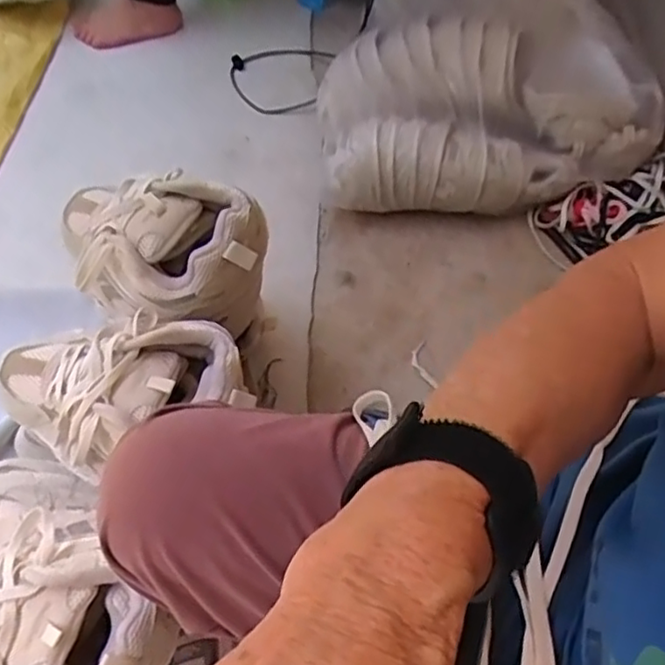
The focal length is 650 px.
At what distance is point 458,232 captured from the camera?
3.382ft

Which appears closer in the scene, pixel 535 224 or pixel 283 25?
pixel 535 224

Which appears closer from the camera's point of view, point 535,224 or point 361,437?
point 361,437

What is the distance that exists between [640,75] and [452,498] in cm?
111.0

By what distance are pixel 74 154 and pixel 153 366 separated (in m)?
0.749

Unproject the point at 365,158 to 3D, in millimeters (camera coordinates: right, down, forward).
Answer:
(48, -253, 941)

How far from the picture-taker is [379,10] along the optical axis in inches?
45.37

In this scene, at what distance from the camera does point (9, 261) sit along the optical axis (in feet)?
3.253

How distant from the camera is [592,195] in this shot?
1035mm

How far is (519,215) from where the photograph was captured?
1.034m

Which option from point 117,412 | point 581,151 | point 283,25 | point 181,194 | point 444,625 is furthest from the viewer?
point 283,25

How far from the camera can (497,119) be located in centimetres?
106.1

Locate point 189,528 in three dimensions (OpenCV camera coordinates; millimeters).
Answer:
(-73, 100, 330)

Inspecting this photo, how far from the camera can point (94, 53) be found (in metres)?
1.232

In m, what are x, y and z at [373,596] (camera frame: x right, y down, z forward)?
(0.010, 0.063, 0.155)

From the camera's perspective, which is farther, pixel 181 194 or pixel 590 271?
pixel 181 194

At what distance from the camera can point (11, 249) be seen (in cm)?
100.2

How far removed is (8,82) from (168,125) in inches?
12.03

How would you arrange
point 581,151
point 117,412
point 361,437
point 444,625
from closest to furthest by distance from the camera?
point 444,625, point 361,437, point 117,412, point 581,151

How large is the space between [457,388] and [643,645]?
0.130 metres

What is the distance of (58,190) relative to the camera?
1070mm

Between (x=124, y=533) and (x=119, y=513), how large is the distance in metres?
0.011

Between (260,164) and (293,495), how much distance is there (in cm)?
85.1
